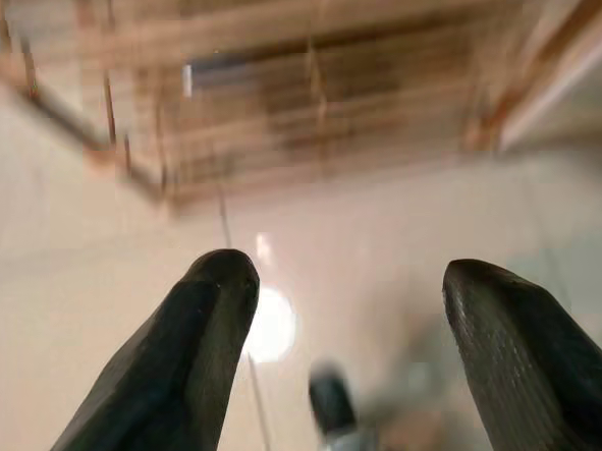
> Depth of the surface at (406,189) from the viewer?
Around 814 millimeters.
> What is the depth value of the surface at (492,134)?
Around 751 millimeters.
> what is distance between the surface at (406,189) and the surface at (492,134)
Around 184 millimeters.
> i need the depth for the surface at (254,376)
Around 705 millimeters.
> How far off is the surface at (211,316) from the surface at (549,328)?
Around 55 millimeters.
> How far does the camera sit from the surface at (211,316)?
Around 70 millimeters.
